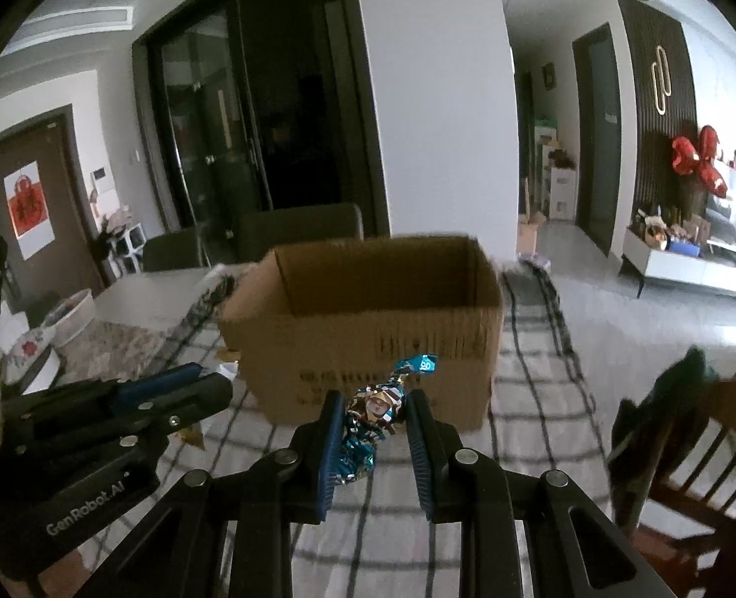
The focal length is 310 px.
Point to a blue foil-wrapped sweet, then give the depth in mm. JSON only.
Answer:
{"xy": [370, 421], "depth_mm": 100}

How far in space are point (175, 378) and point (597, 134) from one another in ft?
11.056

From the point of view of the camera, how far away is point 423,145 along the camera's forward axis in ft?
3.794

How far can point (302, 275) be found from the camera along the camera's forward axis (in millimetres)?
362

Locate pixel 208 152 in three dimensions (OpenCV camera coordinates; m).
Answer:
(-0.964, -0.901, 1.522)

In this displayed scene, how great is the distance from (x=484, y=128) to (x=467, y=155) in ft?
0.464

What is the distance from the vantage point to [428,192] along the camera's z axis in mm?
1263

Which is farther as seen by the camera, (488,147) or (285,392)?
(488,147)

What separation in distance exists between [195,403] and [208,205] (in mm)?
1995

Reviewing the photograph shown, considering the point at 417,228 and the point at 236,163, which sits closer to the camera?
the point at 417,228

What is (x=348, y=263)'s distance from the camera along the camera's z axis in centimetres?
34.6

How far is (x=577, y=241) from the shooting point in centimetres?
233.4

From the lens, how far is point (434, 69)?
3.163ft

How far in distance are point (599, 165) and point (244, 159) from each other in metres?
2.983

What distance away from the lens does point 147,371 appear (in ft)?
1.391

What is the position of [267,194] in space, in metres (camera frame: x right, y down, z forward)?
(-0.562, -0.591, 1.587)

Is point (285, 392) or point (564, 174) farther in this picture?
point (564, 174)

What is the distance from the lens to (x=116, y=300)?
0.758 m
